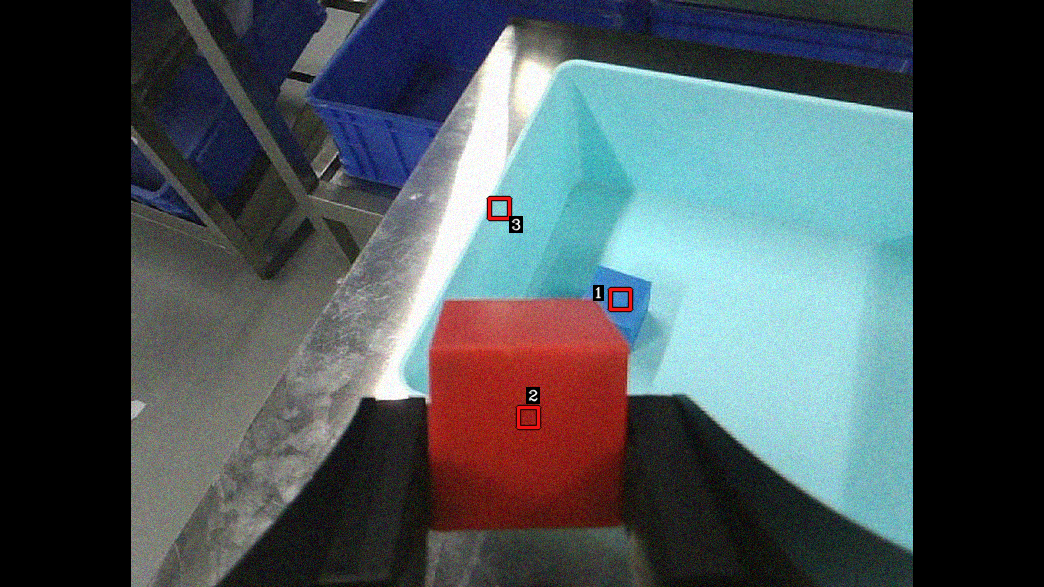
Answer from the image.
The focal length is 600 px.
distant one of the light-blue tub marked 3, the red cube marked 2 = the light-blue tub
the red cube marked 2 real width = 1.3 in
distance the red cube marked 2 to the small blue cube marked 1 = 10.2 in
